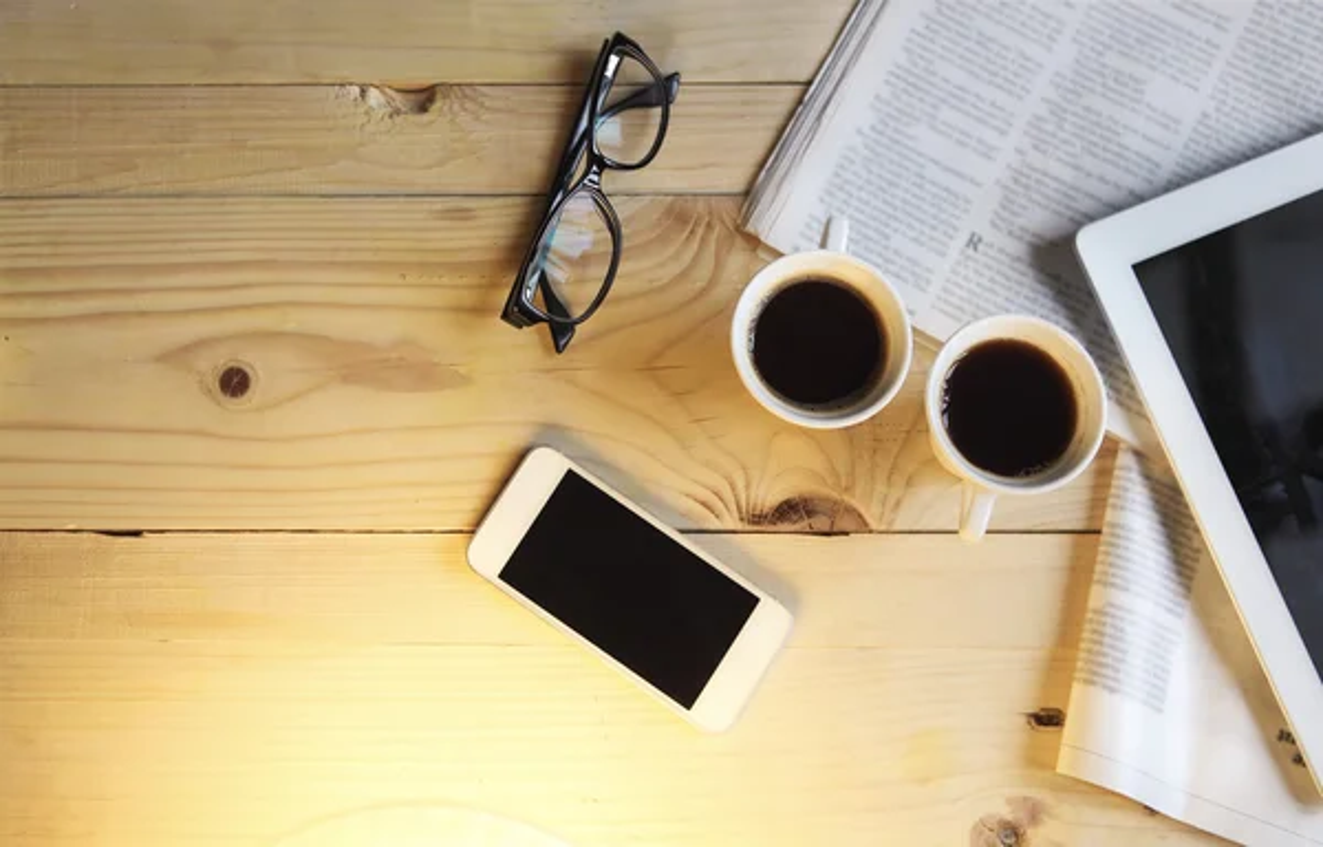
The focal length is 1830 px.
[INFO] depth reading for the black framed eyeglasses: 0.727 m
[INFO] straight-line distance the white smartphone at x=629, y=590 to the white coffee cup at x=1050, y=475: 0.167 m
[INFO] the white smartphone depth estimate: 0.714 m
